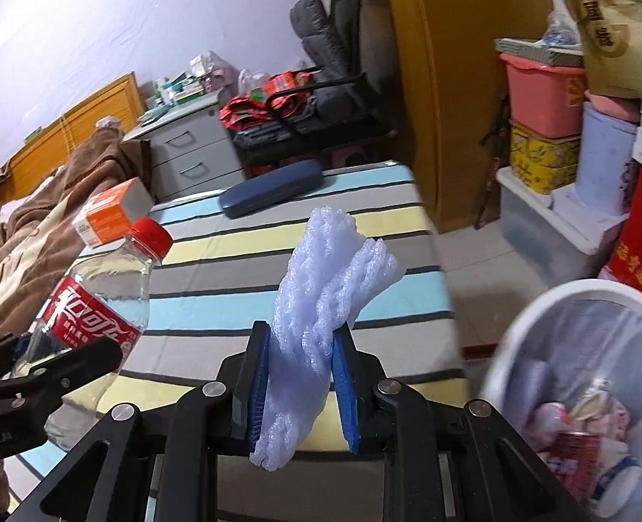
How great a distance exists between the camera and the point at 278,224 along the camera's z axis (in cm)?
36.0

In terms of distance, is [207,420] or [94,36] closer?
[207,420]

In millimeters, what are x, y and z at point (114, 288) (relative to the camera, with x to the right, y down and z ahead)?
(-106, 15, 130)

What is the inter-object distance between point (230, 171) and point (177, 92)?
43.3cm

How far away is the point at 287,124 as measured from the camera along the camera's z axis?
29.93 inches

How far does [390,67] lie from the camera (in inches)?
33.11

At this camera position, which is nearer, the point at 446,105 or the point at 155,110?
the point at 446,105

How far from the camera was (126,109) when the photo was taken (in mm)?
1091

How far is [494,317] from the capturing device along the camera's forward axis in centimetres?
73.9

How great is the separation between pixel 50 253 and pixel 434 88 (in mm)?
1132

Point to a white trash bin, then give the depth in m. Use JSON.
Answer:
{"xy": [524, 323], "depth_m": 0.184}

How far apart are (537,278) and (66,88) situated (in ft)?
7.546

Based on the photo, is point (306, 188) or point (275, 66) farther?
point (275, 66)

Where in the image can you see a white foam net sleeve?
(323, 304)

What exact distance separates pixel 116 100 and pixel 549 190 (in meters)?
1.765

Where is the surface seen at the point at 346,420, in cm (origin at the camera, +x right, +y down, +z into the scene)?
(0.8, 4.4, 7.5)

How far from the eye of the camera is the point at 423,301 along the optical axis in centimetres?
23.7

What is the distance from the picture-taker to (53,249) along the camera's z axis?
595 mm

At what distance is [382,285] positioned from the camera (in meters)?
0.113
